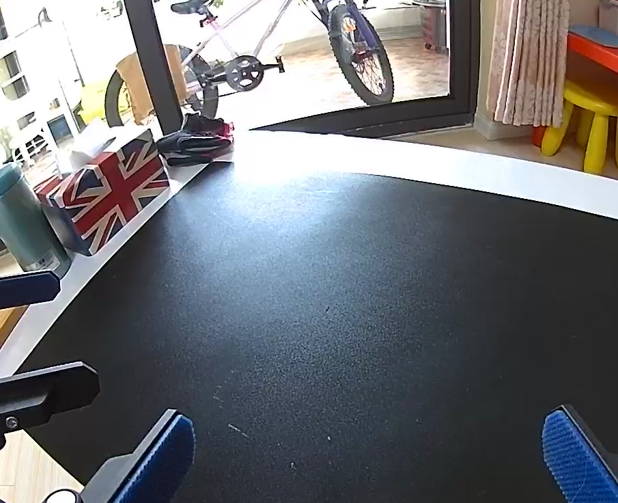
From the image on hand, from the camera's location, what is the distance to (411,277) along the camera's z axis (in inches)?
14.40

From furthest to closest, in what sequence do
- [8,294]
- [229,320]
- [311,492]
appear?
[229,320] > [311,492] > [8,294]

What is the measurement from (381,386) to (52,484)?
0.874 metres

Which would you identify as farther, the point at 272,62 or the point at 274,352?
the point at 272,62

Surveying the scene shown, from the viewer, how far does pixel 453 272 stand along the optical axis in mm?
361

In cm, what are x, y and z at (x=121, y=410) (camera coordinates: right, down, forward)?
(-16.2, 12.7, 31.2)

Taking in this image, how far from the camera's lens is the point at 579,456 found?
3.01 inches

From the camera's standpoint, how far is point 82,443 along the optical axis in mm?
290

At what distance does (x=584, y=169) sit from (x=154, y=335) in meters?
1.356

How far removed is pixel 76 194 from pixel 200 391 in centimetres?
30.6

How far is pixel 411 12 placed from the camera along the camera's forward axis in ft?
7.876

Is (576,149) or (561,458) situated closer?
(561,458)

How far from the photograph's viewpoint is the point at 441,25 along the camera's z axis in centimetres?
212.7

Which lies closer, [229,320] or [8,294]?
[8,294]

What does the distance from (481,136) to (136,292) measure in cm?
143.5

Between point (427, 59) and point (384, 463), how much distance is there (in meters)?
2.476

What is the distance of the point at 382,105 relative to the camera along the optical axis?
60.29 inches

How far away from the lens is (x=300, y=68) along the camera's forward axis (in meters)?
1.691

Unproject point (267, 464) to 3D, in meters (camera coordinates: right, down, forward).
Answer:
(-0.032, 0.142, 0.257)

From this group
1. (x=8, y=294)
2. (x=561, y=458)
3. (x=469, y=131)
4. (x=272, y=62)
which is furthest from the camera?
(x=272, y=62)

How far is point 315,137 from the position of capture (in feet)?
2.037

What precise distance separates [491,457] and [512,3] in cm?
129.0

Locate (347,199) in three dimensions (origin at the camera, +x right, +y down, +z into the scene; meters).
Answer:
(0.043, -0.060, 0.476)
